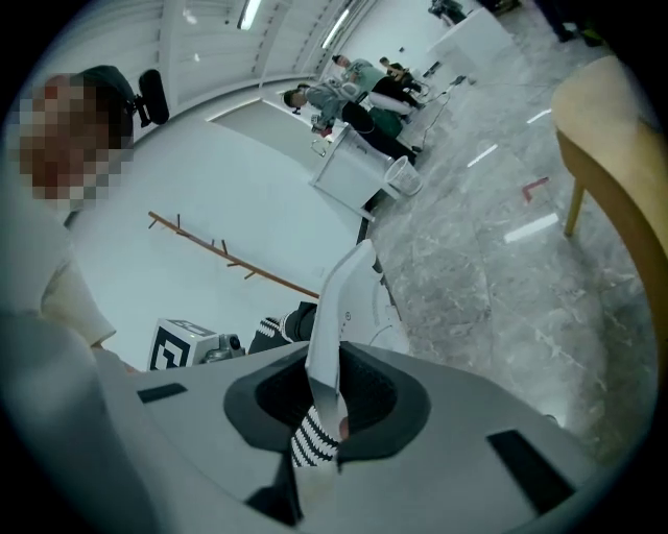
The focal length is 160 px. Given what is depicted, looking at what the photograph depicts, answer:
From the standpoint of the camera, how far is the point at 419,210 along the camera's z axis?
1.084m

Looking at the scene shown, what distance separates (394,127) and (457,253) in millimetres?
2816

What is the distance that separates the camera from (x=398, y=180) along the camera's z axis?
1.182m

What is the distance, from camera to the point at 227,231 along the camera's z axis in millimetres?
1100

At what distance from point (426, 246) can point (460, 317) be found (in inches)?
19.03

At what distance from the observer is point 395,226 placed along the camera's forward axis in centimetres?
128.7

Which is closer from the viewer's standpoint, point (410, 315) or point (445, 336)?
point (445, 336)

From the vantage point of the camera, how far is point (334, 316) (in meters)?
0.103

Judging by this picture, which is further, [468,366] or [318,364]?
[468,366]

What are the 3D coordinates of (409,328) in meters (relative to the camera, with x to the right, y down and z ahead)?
(0.399, 0.314, 0.745)

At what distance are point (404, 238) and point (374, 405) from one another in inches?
47.01

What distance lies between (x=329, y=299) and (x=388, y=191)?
163.9cm

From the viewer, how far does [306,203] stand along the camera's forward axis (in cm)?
149.9

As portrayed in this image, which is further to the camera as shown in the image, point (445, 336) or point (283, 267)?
point (283, 267)

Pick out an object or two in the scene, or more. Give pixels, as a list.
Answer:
- book (339, 302)

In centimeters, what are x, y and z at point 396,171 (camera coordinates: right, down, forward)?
(56.8, -85.9, 123.7)

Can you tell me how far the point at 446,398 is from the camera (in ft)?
0.136

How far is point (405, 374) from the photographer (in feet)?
0.201
